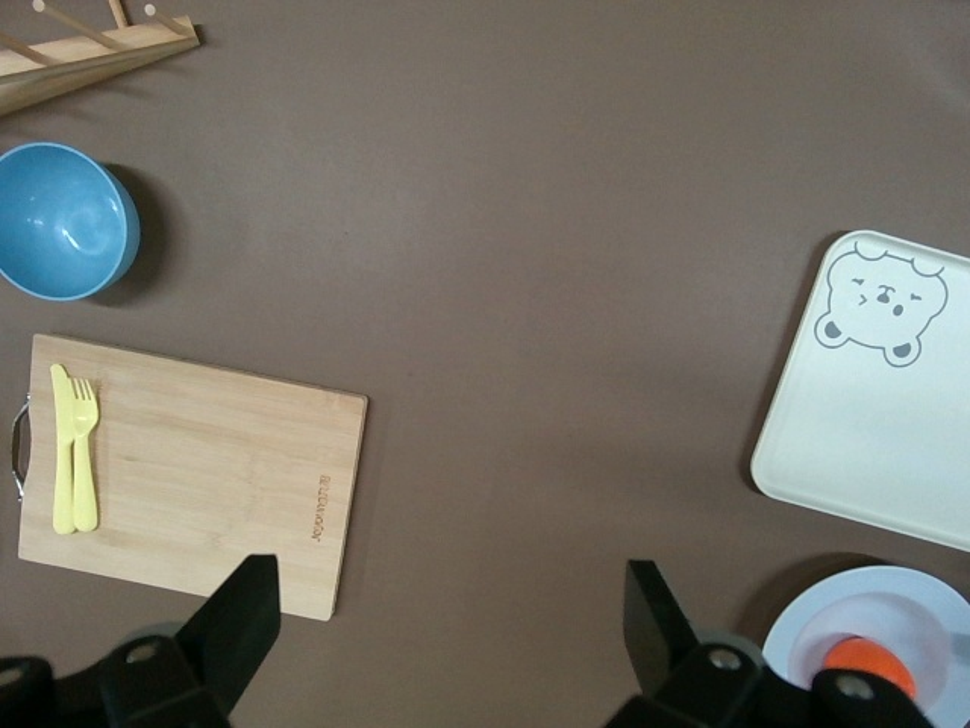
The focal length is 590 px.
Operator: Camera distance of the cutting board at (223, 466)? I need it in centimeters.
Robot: 58.1
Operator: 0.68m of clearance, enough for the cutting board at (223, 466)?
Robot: Yep
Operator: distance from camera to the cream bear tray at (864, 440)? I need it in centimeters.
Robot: 57.2
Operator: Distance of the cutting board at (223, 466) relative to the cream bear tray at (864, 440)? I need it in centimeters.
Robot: 63.3
